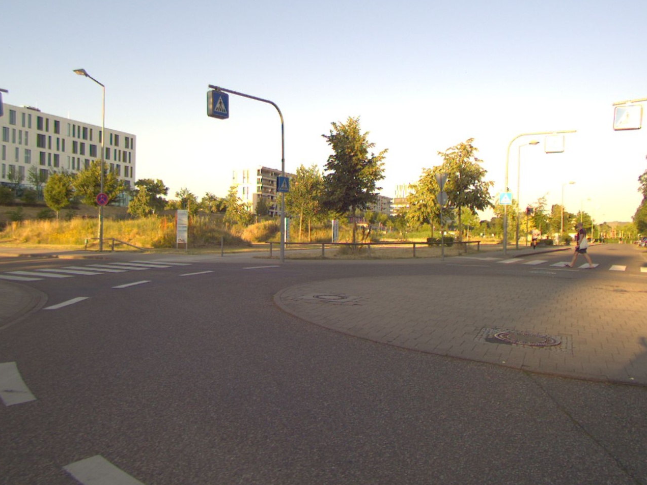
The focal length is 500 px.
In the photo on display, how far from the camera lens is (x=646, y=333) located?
791 cm

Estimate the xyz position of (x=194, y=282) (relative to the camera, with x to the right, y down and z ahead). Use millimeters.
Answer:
(-3378, 1010, 12819)

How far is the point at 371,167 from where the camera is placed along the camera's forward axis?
25.3 m

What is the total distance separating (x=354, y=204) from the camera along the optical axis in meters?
26.1

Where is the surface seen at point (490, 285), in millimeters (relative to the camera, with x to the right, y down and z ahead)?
(4157, 1033, 13211)

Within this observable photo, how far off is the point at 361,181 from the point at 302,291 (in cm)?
1506

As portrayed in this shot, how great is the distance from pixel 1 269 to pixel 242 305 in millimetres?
11230

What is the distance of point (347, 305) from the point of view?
9436mm

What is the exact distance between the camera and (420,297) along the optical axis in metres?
10.7

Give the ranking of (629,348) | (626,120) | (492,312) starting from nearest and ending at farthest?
(629,348)
(492,312)
(626,120)

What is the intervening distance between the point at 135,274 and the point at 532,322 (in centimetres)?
1096

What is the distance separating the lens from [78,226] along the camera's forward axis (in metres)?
36.0

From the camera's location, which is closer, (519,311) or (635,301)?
(519,311)

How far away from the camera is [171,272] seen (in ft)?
50.7

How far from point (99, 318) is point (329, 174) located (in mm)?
18347

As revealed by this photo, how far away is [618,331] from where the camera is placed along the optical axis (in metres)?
7.89

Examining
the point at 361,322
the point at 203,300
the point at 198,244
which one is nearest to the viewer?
the point at 361,322

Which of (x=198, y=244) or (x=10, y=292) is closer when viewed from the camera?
(x=10, y=292)

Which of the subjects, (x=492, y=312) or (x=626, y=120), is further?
(x=626, y=120)

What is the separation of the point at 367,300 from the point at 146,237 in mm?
24145

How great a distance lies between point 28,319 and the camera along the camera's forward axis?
772 cm

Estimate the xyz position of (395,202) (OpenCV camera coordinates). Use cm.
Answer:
(984, -540, 7191)

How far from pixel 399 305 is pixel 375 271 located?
7041 mm
